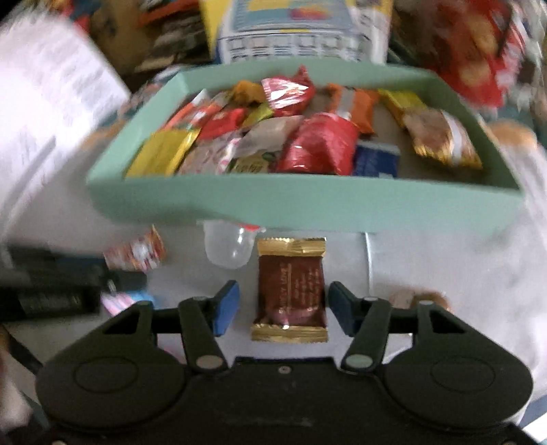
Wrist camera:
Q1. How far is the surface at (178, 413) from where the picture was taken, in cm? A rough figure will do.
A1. 4

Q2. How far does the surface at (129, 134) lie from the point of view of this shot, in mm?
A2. 240

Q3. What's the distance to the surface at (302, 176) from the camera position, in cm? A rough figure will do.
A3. 16

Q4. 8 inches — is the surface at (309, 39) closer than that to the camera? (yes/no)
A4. No.

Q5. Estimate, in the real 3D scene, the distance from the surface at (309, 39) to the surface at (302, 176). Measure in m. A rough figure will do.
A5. 0.34

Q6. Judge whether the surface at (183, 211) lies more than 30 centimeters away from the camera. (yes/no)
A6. No.

